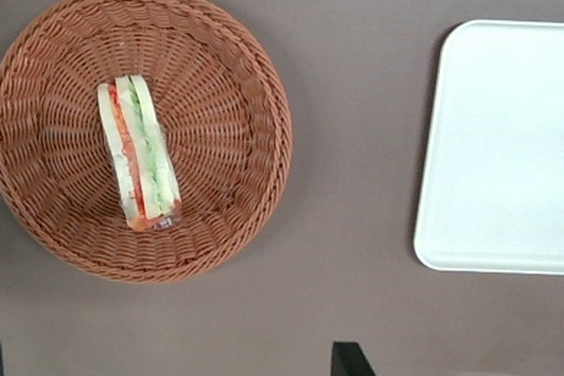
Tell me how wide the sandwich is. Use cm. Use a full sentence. The breadth of the sandwich is about 4.9cm.
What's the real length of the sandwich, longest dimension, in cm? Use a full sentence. At full length, the sandwich measures close to 15.1cm.
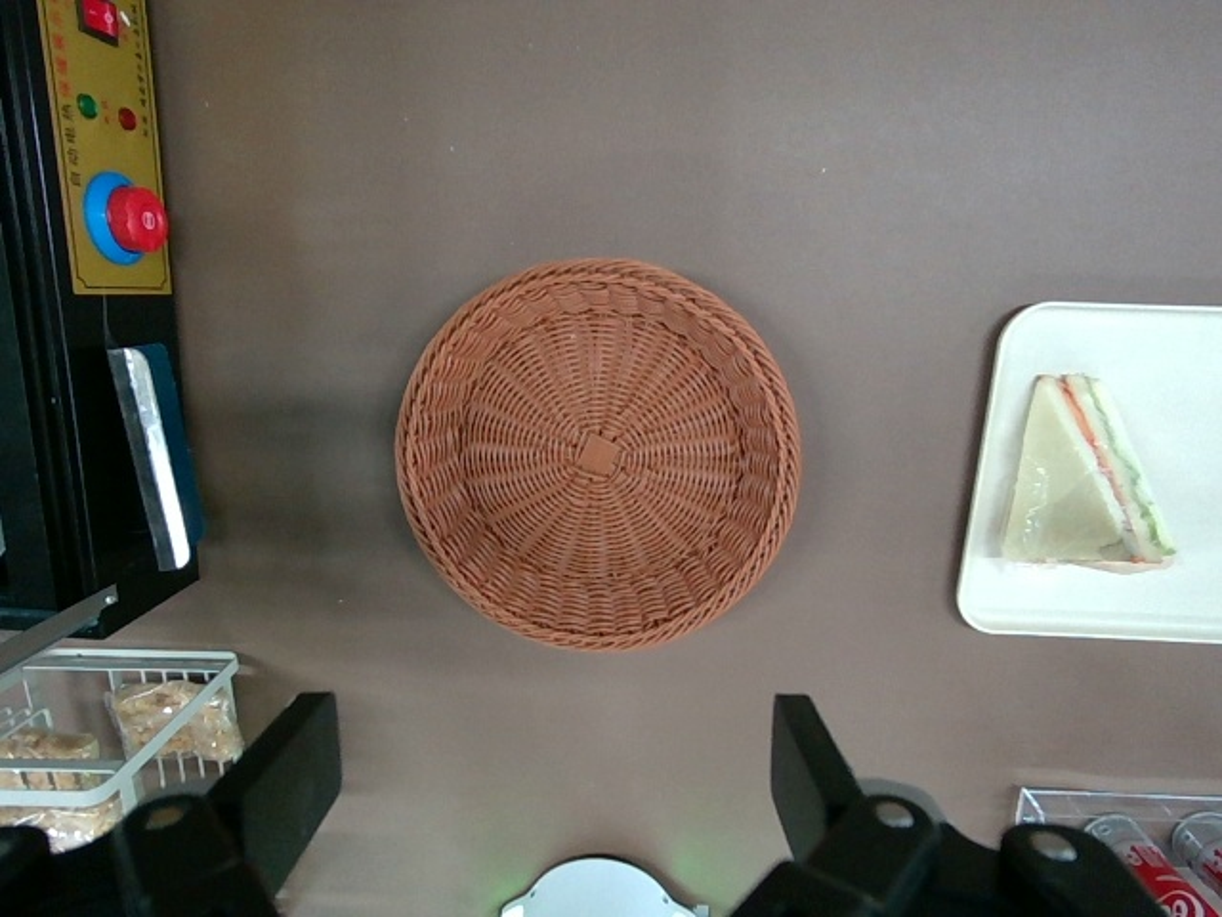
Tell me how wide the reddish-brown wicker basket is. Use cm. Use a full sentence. The breadth of the reddish-brown wicker basket is about 29.1cm.
